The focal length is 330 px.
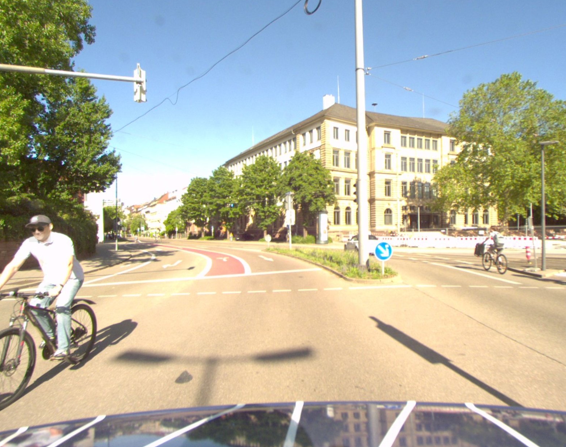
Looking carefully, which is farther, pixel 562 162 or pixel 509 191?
pixel 509 191

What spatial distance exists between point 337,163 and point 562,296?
5522cm

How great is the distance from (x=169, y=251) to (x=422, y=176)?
45263mm

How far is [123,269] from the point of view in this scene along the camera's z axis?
62.0ft

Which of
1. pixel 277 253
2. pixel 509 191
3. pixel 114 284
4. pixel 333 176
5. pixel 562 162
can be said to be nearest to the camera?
pixel 114 284

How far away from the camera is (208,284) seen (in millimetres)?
11735

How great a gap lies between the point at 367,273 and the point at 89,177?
99.0 ft

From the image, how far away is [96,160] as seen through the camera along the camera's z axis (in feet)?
105

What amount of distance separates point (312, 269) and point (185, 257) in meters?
14.3

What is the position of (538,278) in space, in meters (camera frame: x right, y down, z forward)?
(8.65, 1.85, 10.63)

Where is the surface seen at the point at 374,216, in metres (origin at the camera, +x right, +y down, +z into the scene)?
(15.38, -1.19, 54.38)

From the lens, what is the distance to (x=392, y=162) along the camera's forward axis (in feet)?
181

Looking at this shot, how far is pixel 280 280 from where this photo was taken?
38.9 feet

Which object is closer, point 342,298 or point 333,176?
point 342,298

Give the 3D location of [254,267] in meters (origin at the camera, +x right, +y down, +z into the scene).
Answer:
(-1.39, 2.22, 16.72)

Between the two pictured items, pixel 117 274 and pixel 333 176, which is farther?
pixel 333 176

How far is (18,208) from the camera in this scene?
1949 cm

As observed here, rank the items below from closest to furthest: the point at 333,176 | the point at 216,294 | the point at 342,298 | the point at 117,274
the point at 342,298 < the point at 216,294 < the point at 117,274 < the point at 333,176

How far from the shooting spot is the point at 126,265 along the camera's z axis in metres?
21.3

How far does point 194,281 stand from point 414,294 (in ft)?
26.0

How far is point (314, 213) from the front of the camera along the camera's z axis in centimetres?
4601

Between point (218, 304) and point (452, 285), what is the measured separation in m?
6.76

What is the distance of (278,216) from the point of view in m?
64.0
